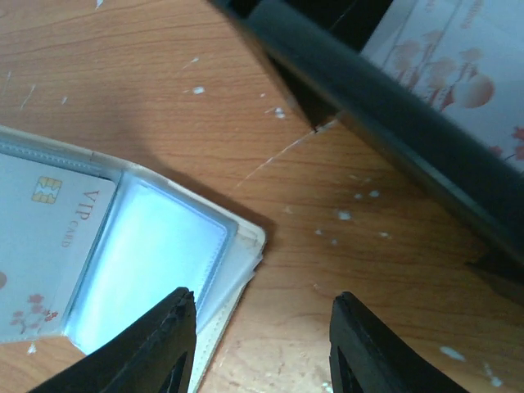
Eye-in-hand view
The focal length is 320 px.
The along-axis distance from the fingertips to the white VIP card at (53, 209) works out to 4.9 cm.
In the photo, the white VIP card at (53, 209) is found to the left of the gripper.
